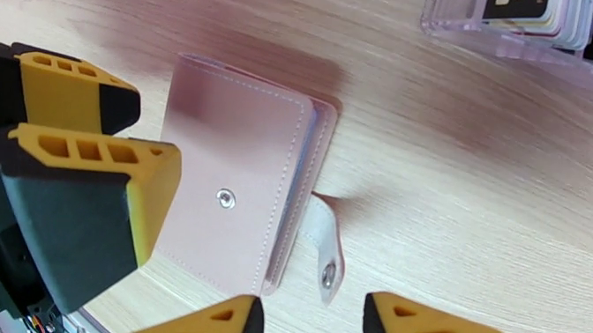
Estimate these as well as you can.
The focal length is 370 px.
What lateral offset do the fingertips have to make up to be aligned with the card holder @ (253,137), in centimeters? Number only. Count right as positive.

-2.5

To aim straight at the card holder @ (253,137), how far up or down in the gripper frame should the gripper travel, in centimeters? Number only. Use signs: + is down.

-0.8

Along the approach direction, how far is the card holder @ (253,137) past the fingertips, in centimeters? Number only.

8.0

